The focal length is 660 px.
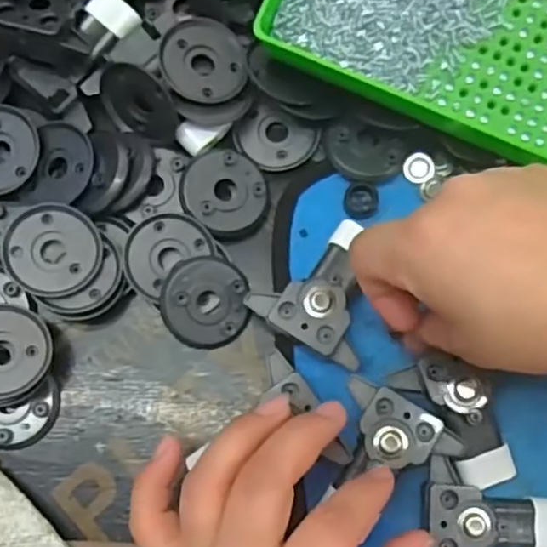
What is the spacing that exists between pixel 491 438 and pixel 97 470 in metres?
0.181

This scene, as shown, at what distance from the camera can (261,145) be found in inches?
13.13

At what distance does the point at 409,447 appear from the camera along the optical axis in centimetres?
27.5

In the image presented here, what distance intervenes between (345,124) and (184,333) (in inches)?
4.98

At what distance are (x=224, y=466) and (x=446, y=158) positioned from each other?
7.29 inches

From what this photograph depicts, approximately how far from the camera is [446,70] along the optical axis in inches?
12.23

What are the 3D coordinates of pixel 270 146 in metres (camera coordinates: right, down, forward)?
(-0.001, -0.062, 0.333)

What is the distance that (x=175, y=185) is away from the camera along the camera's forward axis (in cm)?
32.0

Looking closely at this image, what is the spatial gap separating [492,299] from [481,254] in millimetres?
15

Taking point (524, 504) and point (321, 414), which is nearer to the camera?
point (321, 414)

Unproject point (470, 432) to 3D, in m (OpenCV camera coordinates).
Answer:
(0.088, 0.071, 0.287)

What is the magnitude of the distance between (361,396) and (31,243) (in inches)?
6.52

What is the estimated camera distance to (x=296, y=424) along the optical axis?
23.9cm

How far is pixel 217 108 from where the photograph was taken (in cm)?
32.5

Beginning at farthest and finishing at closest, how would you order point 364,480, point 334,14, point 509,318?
1. point 334,14
2. point 364,480
3. point 509,318

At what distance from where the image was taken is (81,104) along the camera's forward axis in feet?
1.089

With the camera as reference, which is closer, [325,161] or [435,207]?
[435,207]

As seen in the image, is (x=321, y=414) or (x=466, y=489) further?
(x=466, y=489)

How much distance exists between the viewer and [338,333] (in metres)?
0.288

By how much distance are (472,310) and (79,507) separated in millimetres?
198

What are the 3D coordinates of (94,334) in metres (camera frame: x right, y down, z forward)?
(-0.085, 0.030, 0.316)

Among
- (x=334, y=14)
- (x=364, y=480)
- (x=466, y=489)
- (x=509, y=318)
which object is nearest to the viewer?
(x=509, y=318)

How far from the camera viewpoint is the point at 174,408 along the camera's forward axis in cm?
30.7
